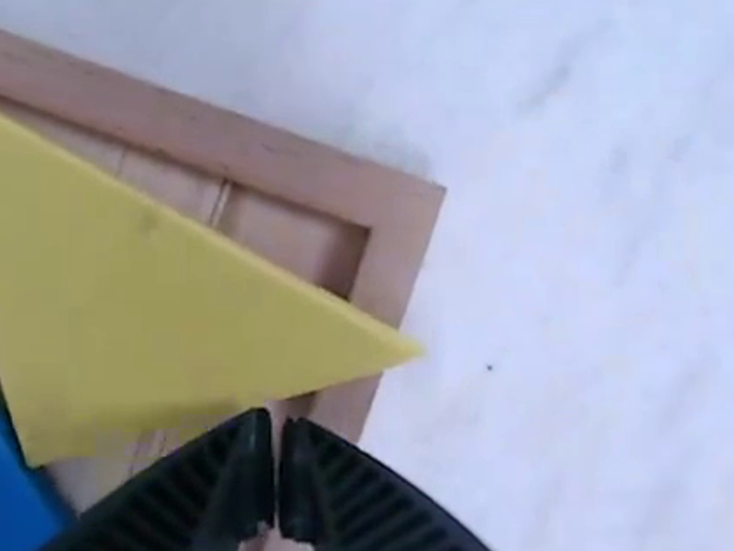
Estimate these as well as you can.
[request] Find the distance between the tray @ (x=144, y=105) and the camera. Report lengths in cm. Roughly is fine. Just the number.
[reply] 13
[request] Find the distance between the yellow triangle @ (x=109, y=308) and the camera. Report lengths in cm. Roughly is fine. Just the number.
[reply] 13
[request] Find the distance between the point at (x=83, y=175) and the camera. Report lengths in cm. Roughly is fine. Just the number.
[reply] 12
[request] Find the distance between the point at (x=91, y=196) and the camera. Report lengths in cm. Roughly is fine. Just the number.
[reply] 12
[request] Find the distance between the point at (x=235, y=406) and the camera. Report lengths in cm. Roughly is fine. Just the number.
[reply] 13
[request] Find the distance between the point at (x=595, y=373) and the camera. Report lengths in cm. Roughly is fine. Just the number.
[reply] 14
